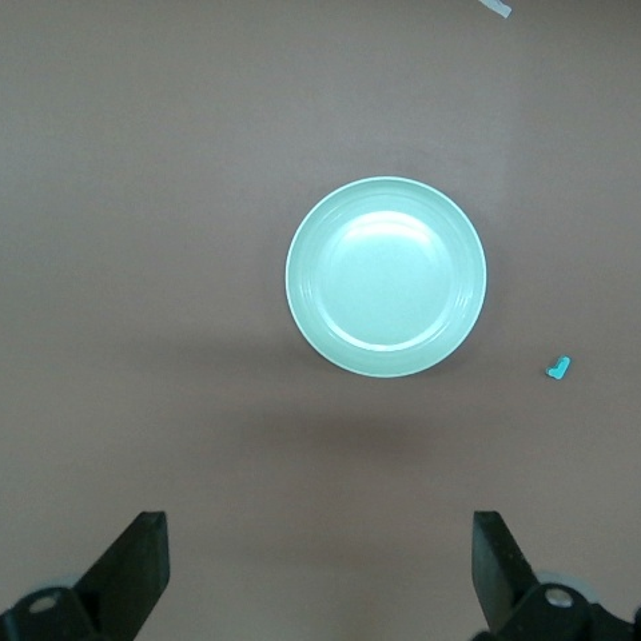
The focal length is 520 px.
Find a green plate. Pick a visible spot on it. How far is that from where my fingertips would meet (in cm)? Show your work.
Where the fingertips would meet: pixel (321, 522), depth ≈ 16.4 cm
Green plate: pixel (386, 266), depth ≈ 52.6 cm
Forward = object depth − fingertip depth = 52.6 − 16.4 = 36.2 cm
Right of the fingertips ≈ 4.3 cm
Down from the fingertips ≈ -12.3 cm
Straight-line distance = √(forward² + right² + down²) = √(36.2² + 4.3² + (-12.3)²) = 38.5 cm
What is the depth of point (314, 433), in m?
0.56
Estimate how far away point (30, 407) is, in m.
0.55
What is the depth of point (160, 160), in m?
0.52
